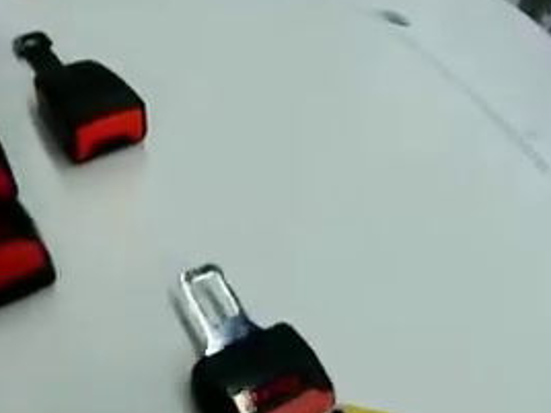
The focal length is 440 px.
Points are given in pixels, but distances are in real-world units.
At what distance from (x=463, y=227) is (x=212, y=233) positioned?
0.19 meters

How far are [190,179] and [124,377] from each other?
0.12m

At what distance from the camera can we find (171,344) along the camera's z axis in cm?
19.2

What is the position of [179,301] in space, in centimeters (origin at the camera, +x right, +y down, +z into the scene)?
(-4.5, 4.6, 20.6)

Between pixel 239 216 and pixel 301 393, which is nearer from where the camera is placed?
pixel 301 393

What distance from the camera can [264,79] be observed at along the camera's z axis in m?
0.34

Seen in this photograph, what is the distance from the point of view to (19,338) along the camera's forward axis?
16.8 centimetres

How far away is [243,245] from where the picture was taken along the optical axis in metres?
0.24

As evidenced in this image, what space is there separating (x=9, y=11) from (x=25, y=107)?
6.16 inches

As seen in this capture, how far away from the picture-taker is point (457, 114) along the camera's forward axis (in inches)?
15.83

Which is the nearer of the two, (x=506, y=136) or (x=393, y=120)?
(x=393, y=120)

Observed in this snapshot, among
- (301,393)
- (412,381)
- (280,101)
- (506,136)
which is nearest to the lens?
(301,393)

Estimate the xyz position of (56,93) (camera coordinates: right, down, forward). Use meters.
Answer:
(-0.128, -0.070, 0.232)

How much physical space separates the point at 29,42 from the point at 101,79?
0.360 feet

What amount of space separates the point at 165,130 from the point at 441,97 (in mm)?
284

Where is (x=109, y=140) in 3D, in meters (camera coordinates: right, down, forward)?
(-0.094, -0.039, 0.237)

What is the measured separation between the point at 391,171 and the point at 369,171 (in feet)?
0.07

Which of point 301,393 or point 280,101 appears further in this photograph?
point 280,101

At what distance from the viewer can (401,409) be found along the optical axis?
0.677 ft

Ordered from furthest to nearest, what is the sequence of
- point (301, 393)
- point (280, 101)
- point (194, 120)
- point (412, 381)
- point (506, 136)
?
point (506, 136), point (280, 101), point (194, 120), point (412, 381), point (301, 393)

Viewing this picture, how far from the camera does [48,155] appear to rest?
0.770 ft

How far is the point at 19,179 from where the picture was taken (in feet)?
0.72

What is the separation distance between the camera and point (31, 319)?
0.574 feet
